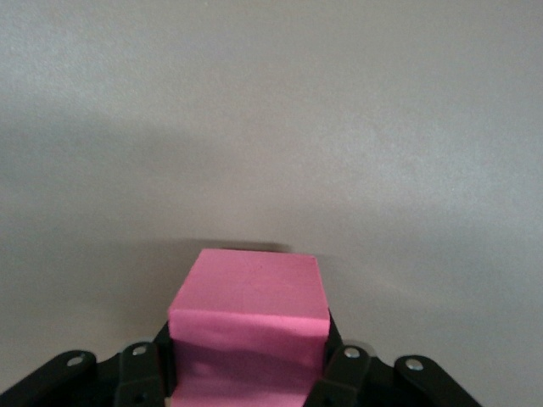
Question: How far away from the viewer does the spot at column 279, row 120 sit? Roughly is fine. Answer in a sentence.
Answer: From the lens, the spot at column 279, row 120 is about 0.18 m away.

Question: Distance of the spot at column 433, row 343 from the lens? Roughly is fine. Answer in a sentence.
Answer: The picture puts the spot at column 433, row 343 at a depth of 0.21 m.

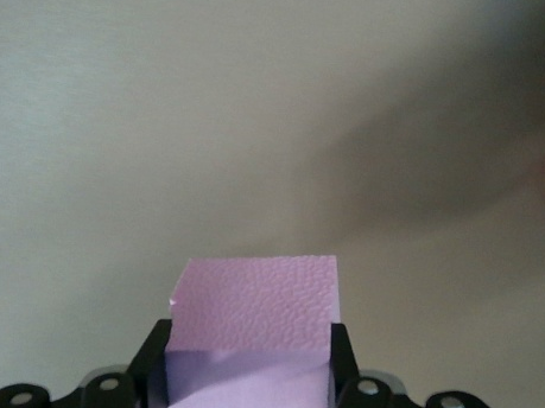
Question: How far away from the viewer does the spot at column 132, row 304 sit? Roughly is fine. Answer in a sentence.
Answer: From the lens, the spot at column 132, row 304 is about 0.33 m away.

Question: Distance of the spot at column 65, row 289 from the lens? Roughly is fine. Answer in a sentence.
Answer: The picture puts the spot at column 65, row 289 at a depth of 0.32 m.

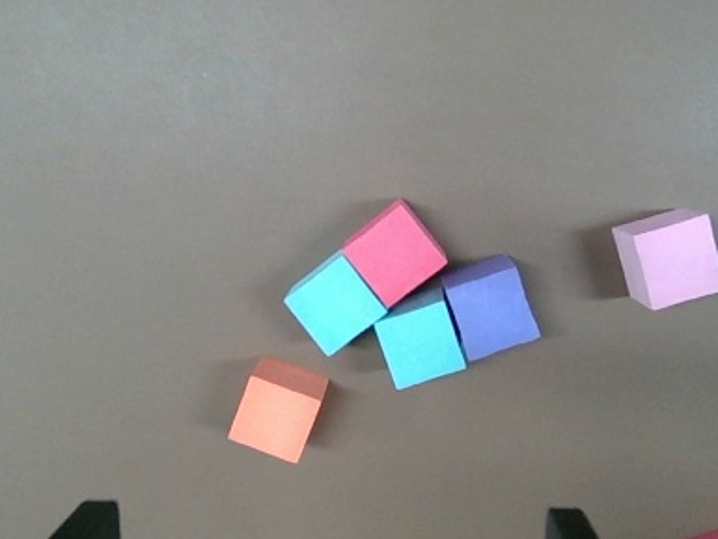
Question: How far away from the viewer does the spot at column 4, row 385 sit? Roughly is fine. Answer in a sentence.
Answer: From the lens, the spot at column 4, row 385 is about 0.67 m away.

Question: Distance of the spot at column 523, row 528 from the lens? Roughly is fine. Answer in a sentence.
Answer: The picture puts the spot at column 523, row 528 at a depth of 0.66 m.

